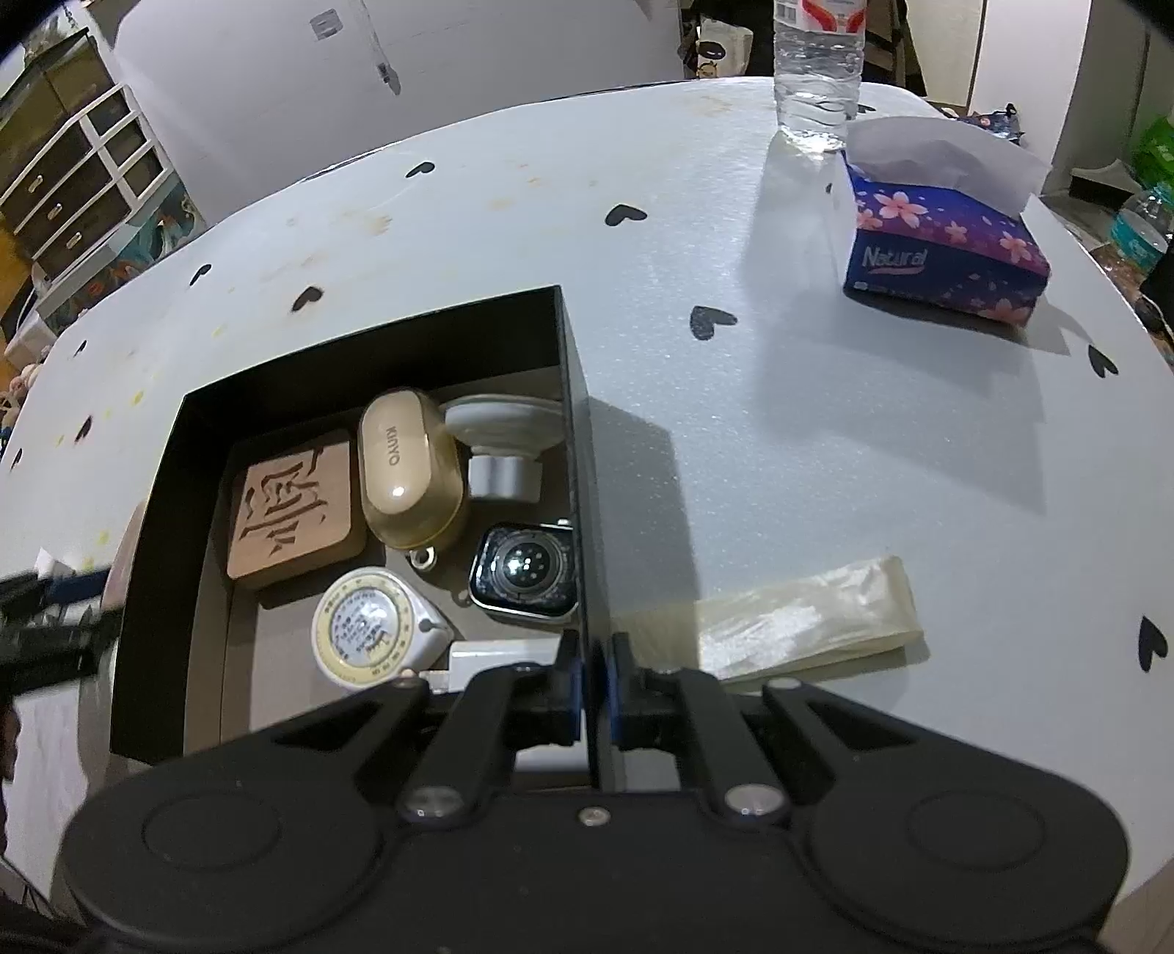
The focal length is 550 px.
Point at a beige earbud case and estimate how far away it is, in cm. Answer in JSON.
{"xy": [410, 470], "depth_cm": 20.0}
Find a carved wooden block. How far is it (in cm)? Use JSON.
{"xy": [293, 507], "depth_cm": 22.6}
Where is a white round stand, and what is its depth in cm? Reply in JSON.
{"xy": [505, 426], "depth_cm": 19.9}
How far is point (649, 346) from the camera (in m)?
0.26
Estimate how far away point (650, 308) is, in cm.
27.5
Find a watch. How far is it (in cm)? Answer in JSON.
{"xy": [524, 566], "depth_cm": 20.6}
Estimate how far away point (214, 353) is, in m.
0.34
